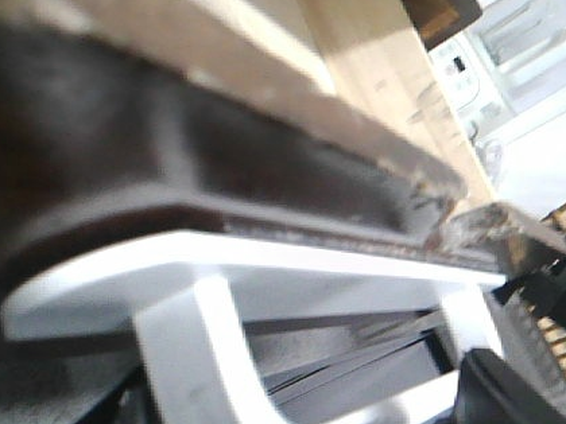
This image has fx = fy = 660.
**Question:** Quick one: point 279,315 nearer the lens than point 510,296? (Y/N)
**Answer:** Y

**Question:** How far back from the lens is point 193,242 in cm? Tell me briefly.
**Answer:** Depth: 8.3cm.

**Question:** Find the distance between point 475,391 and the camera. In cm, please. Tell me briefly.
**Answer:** Close to 10.3cm.

